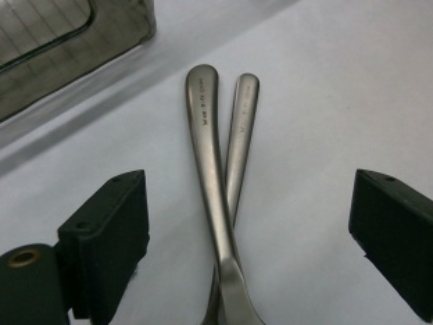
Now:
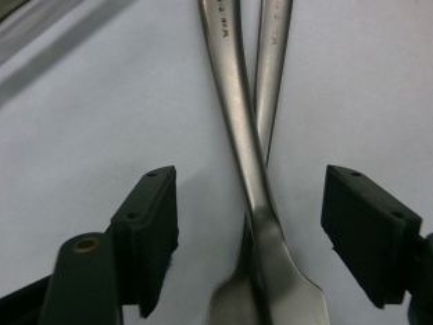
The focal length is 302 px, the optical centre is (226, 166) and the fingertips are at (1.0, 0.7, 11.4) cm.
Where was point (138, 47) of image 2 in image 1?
[136, 128]
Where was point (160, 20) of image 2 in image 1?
[156, 109]
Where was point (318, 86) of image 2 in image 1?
[276, 165]
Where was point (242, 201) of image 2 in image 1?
[212, 255]
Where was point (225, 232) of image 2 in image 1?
[196, 284]
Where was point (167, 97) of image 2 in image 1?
[155, 167]
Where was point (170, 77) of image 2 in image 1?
[159, 151]
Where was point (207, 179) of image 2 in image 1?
[183, 236]
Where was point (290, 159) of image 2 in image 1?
[254, 222]
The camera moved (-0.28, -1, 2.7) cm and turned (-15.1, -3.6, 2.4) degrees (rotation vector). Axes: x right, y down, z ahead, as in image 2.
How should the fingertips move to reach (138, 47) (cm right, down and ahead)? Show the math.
Match in image 1: (136, 128)
Lens distortion: small
With the camera's turn undone = (136, 128) rotated by (15.1, 3.6, -2.4) degrees = (148, 48)
Disparity in x = 148 - 138 = 10 px
Pixels from centre = 148 - 226 = -78 px
Depth = (focal length · move right - pixels from centre · move ahead) / disparity = (302 · (-0.28) - (-78) · 2.7) / 10 = (-84.56 - (-210.6)) / 10 = 126.04 / 10 = 12.6 cm
Right of the camera = (x - centre x) · depth / focal length = (138 - 226) · 12.6 / 302 = -3.7 cm
Down from the camera = (y - centre y) · depth / focal length = (47 - 166) · 12.6 / 302 = -5.0 cm
From the fingertips = (right, down, depth) - fingertips = (-3.7, -5.0, 12.6) - (1.0, 0.7, 11.4) = (-4.7, -5.7, 1.2) cm
Between the fingers? no
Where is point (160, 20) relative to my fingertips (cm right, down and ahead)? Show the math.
Match in image 1: (156, 109)
Lens distortion: small
With the camera's turn undone = (156, 109) rotated by (15.1, 3.6, -2.4) degrees = (166, 24)
Disparity in x = 166 - 160 = 6 px, too small to triangulate
Estimated depth ≈ 12.4 cm
Right of the camera = (x - centre x) · depth / focal length = (160 - 226) · 12.4 / 302 = -2.7 cm
Down from the camera = (y - centre y) · depth / focal length = (20 - 166) · 12.4 / 302 = -6.0 cm
From the fingertips = (right, down, depth) - fingertips = (-2.7, -6.0, 12.4) - (1.0, 0.7, 11.4) = (-3.7, -6.7, 1.0) cm
Between the fingers? no
